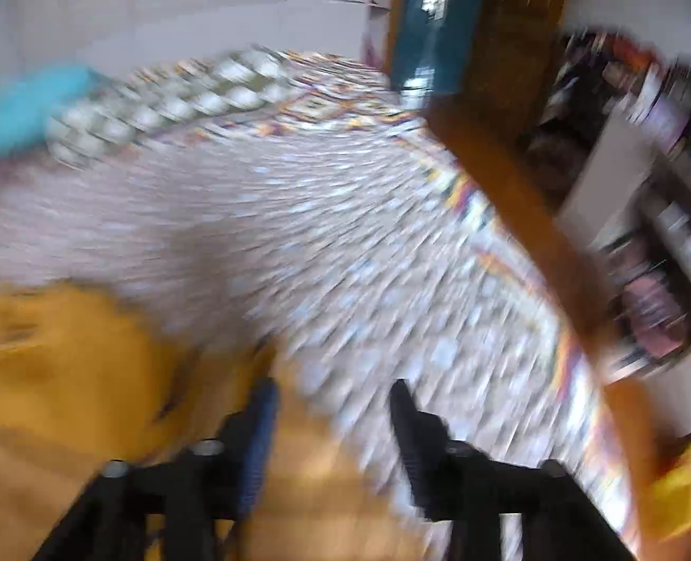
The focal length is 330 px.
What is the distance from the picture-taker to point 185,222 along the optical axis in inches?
11.13

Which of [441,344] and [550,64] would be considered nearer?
[441,344]

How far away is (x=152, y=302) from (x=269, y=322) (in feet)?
0.33

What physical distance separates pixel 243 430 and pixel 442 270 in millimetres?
226

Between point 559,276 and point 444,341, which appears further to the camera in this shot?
point 559,276

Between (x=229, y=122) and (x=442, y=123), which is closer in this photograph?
(x=229, y=122)

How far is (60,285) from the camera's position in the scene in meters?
0.20

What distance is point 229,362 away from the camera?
20.3 centimetres

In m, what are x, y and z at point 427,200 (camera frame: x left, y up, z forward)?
(-0.089, 0.087, 0.336)

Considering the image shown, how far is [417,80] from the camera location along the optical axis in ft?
7.74

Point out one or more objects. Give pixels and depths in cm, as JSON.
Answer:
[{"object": "dotted bedspread", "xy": [337, 233], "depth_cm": 28.8}]

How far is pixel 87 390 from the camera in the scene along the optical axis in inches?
5.87

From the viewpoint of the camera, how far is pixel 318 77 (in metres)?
0.61

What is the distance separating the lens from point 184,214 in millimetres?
290

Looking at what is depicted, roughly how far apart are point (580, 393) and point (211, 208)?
0.38m

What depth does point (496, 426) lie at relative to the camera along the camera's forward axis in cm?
18.5

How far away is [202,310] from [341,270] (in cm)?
11.4

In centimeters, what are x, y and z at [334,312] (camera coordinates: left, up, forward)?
(0.8, -2.3, 23.5)
